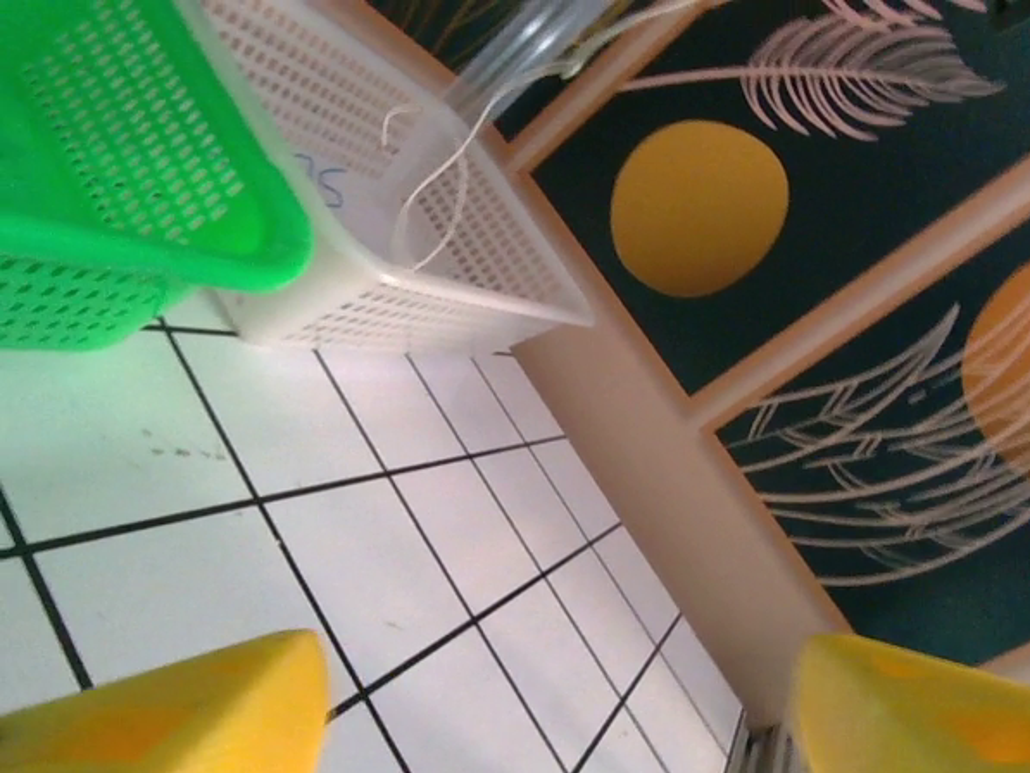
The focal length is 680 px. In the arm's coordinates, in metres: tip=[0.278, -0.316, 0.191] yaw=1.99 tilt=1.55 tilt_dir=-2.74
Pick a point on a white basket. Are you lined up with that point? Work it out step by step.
White basket: pixel (430, 294)
Where the gripper would land if lowered vertically: below the image
Gap right in the image ≈ -0.018 m
Gap up in the image ≈ 0.270 m
Image right, in the arm's axes = (cos(yaw), sin(yaw)) = (cos(1.99), sin(1.99)) = (-0.407, 0.913)
Image up, in the arm's axes = (-sin(yaw), cos(yaw)) = (-0.913, -0.407)
Move = gap right × image right + gap up × image up = -0.018 × (-0.407, 0.913) + 0.270 × (-0.913, -0.407) = (-0.239, -0.126) m
Goal = tip + move = (0.278, -0.316) + (-0.239, -0.126) = (0.039, -0.442) m
Distance to move = √((-0.239)² + (-0.126)²) = 0.270 m
Lined up (within 0.02 m)? 0.270 ≥ 0.02, so no
